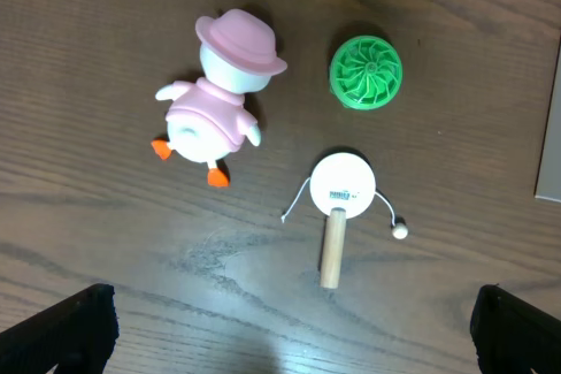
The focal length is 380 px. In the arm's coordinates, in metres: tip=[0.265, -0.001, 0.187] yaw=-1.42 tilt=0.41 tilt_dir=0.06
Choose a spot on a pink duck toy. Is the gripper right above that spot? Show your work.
Pink duck toy: at (210, 121)
Going straight down, the gripper lands at: (278, 204)
Gap right in the image ≈ -0.044 m
Gap up in the image ≈ 0.060 m
Image right, in the arm's axes = (cos(yaw), sin(yaw)) = (cos(-1.42), sin(-1.42)) = (0.150, -0.989)
Image up, in the arm's axes = (-sin(yaw), cos(yaw)) = (0.989, 0.150)
Move = gap right · image right + gap up · image up = -0.044 · (0.150, -0.989) + 0.060 · (0.989, 0.150) = (0.053, 0.053) m
New position = tip + move = (0.265, -0.001) + (0.053, 0.053) = (0.318, 0.052) m
Distance to move = √(0.053² + 0.053²) = 0.075 m
Lined up (within 0.02 m)? 0.075 ≥ 0.02, so no
